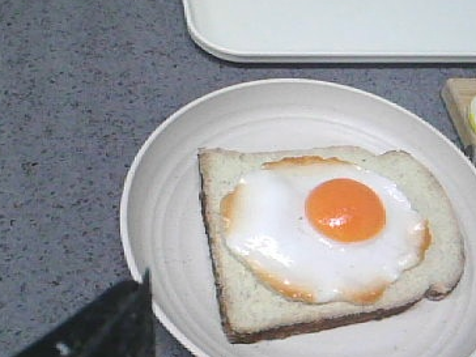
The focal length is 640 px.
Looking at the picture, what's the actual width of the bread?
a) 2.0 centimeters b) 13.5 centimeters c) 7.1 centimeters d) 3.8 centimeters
b
